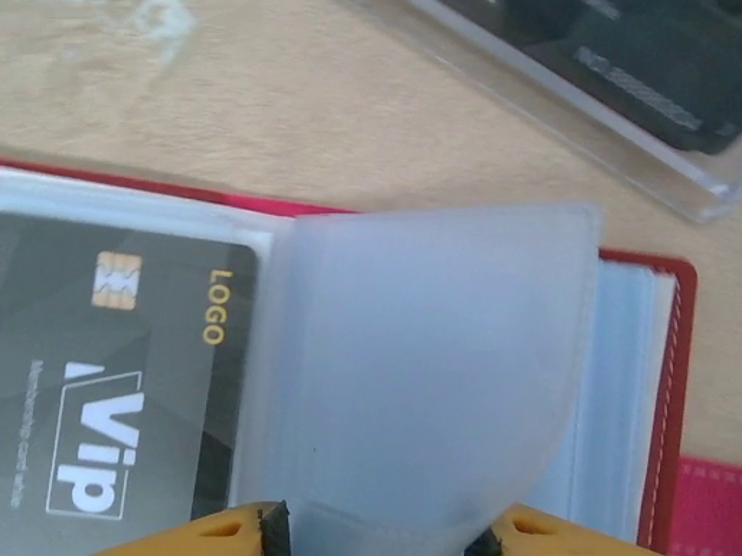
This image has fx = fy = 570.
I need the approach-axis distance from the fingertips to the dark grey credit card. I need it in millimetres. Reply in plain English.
Estimated 27 millimeters.

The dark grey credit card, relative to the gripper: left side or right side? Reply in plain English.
Easy: left.

